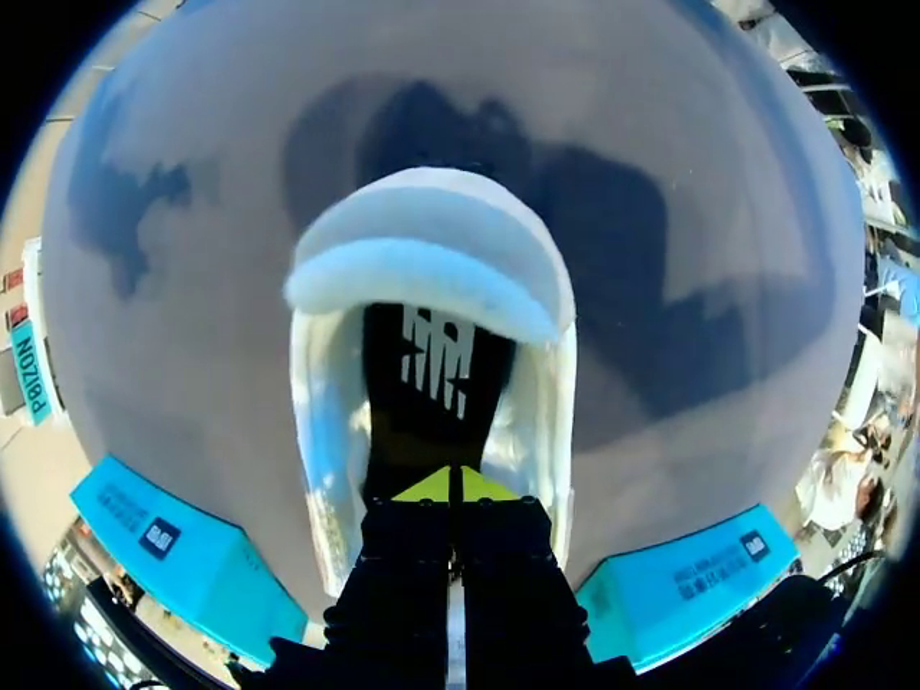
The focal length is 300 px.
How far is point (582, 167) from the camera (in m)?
0.130
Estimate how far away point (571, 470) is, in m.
0.198
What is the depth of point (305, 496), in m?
0.209
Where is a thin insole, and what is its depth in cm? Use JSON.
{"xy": [410, 417], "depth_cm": 13.0}
